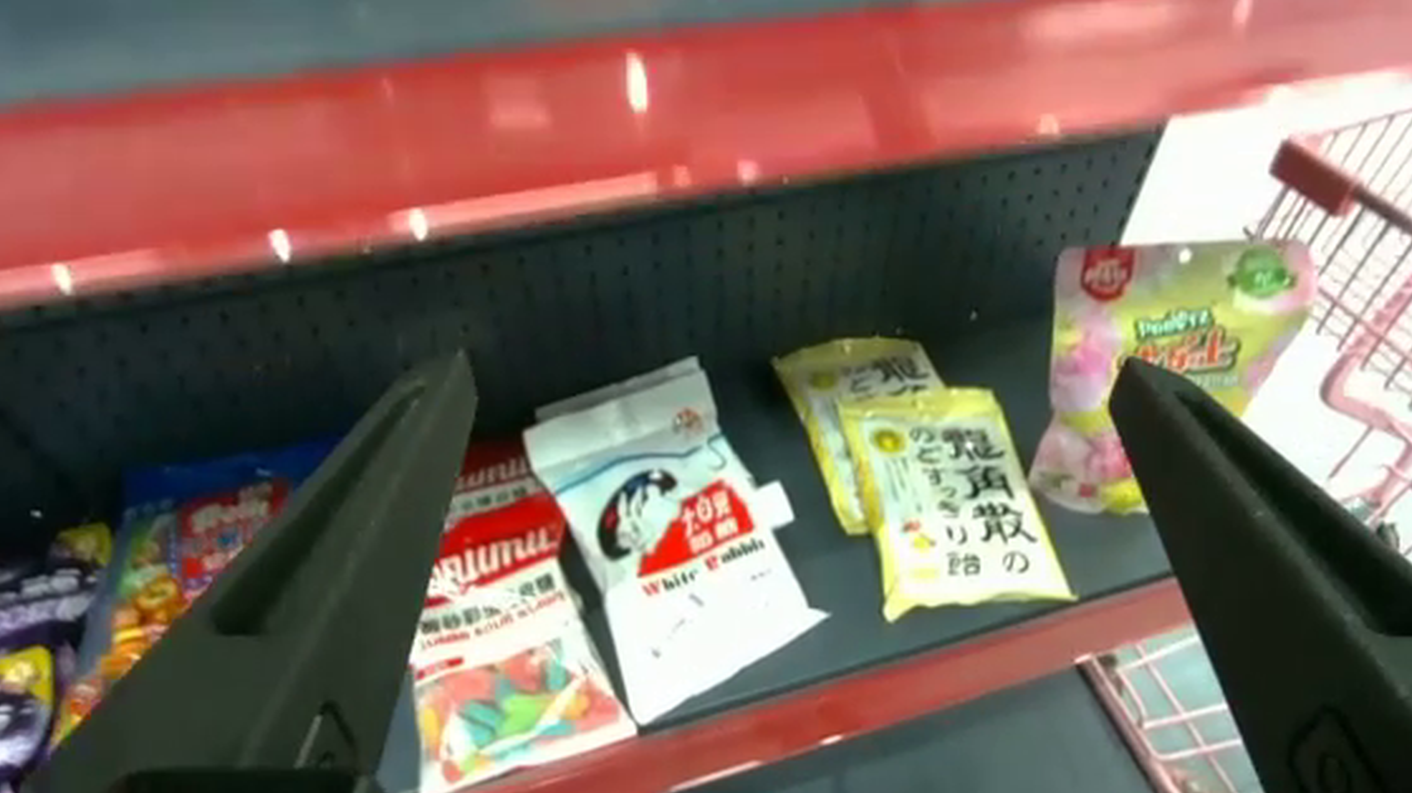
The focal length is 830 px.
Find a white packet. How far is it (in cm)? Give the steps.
Position in the image: (632, 458)
Edge pixels: (598, 405), (733, 674)
Apparent size = √((733 − 598)² + (674 − 405)²) = 301 px
Real size ≈ 21.3 cm
Depth = focal length × real size ÷ apparent size = 830 × 21.3 ÷ 301 = 58.7 cm
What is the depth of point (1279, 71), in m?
0.257
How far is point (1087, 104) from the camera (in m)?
0.243
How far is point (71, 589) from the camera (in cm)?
55.6
